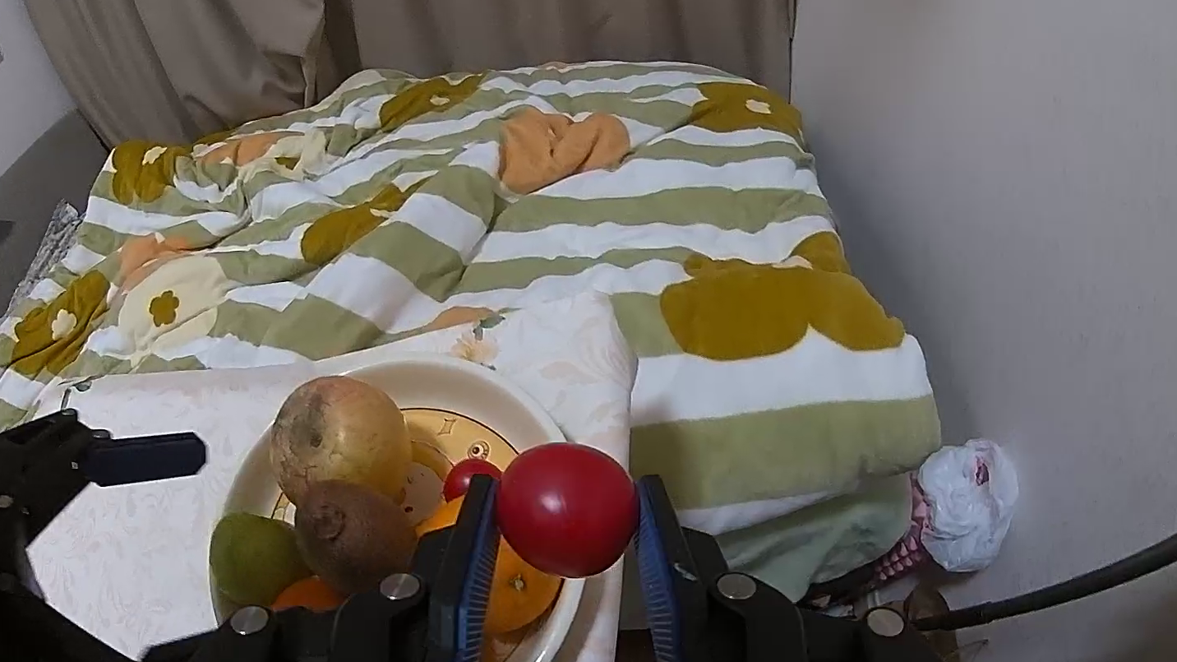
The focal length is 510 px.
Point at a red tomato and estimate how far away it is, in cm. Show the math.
Location: (566, 511)
Edges: (498, 510), (639, 510)
Size in pixels = 639 - 498 = 141 px
True size ≈ 3.0 cm
Depth = focal length × true size / size in pixels = 510 × 3.0 / 141 = 10.9 cm
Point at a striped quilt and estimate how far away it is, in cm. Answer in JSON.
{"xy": [480, 231], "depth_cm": 67.7}
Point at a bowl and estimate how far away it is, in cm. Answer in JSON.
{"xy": [554, 634], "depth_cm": 17.3}
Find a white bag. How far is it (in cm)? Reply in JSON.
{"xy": [969, 494], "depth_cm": 43.3}
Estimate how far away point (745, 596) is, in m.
0.071
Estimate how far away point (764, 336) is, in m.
0.400
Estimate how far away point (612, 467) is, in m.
0.109
